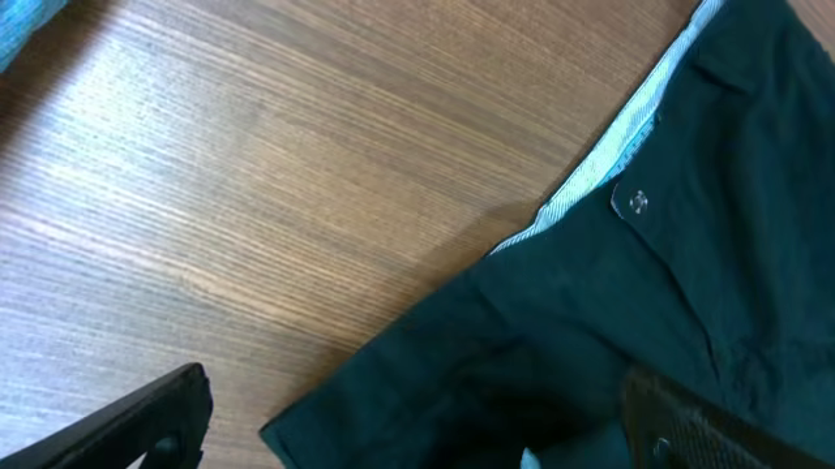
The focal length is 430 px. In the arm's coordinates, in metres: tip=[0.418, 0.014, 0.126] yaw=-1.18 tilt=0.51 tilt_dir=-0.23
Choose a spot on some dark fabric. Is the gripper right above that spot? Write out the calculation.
Dark fabric: at (683, 288)
Going straight down, the gripper lands at: (335, 285)
Offset right in the image ≈ 0.239 m
Offset up in the image ≈ -0.012 m
Image right, in the arm's axes = (cos(yaw), sin(yaw)) = (cos(-1.18), sin(-1.18)) = (0.381, -0.925)
Image up, in the arm's axes = (-sin(yaw), cos(yaw)) = (0.925, 0.381)
Move = offset right · image right + offset up · image up = 0.239 · (0.381, -0.925) + (-0.012) · (0.925, 0.381) = (0.080, -0.226) m
New position = tip + move = (0.418, 0.014) + (0.080, -0.226) = (0.498, -0.212) m
Distance to move = √(0.080² + (-0.226)²) = 0.240 m
Lined up (within 0.02 m)? 0.240 ≥ 0.02, so no
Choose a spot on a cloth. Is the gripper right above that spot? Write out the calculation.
Cloth: at (28, 21)
Going straight down, the gripper lands at: (335, 285)
Offset right in the image ≈ -0.124 m
Offset up in the image ≈ 0.114 m
Image right, in the arm's axes = (cos(yaw), sin(yaw)) = (cos(-1.18), sin(-1.18)) = (0.381, -0.925)
Image up, in the arm's axes = (-sin(yaw), cos(yaw)) = (0.925, 0.381)
Move = offset right · image right + offset up · image up = -0.124 · (0.381, -0.925) + 0.114 · (0.925, 0.381) = (0.058, 0.158) m
New position = tip + move = (0.418, 0.014) + (0.058, 0.158) = (0.476, 0.172) m
Distance to move = √(0.058² + 0.158²) = 0.168 m
Lined up (within 0.02 m)? 0.168 ≥ 0.02, so no
